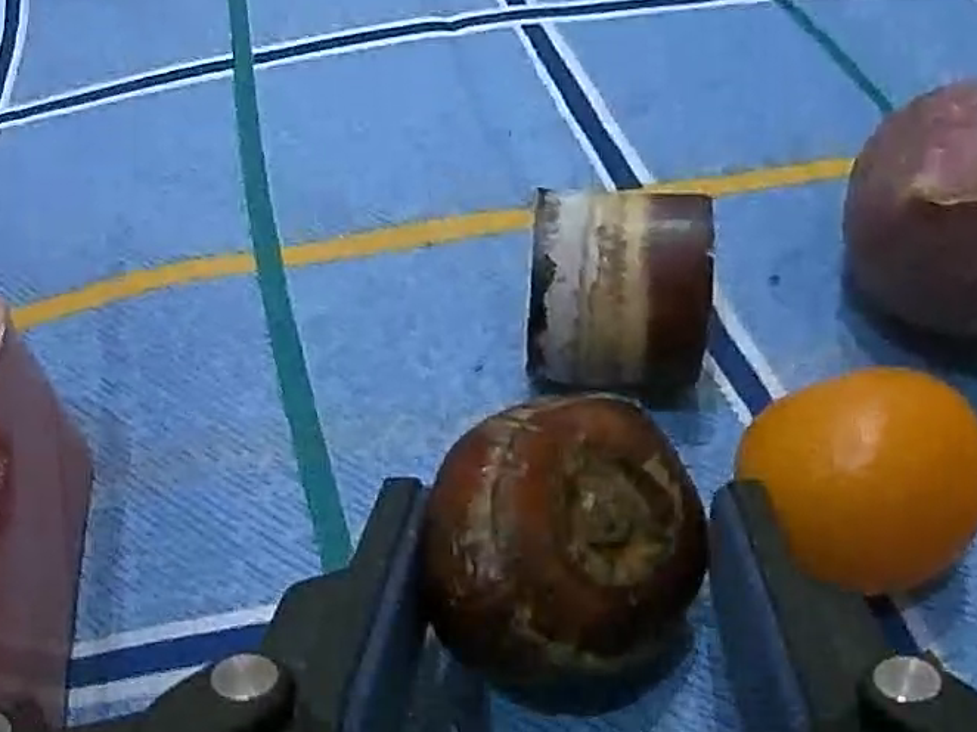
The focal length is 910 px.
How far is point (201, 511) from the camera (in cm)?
13.8
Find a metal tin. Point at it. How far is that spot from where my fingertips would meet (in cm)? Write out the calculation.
Where the fingertips would meet: at (563, 508), depth ≈ 13.1 cm
Metal tin: at (617, 263), depth ≈ 14.2 cm
Ahead = object depth − fingertip depth = 14.2 − 13.1 = 1.1 cm
Right of the fingertips ≈ 0.8 cm
Down from the fingertips ≈ -3.6 cm
Total distance = √(ahead² + right² + down²) = √(1.1² + 0.8² + (-3.6)²) = 3.8 cm
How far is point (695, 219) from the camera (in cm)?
14.7
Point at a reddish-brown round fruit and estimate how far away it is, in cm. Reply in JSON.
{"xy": [560, 570], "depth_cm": 10.3}
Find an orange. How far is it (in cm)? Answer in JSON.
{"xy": [880, 464], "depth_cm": 11.7}
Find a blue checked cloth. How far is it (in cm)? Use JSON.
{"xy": [232, 37], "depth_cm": 23.6}
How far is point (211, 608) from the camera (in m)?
0.127
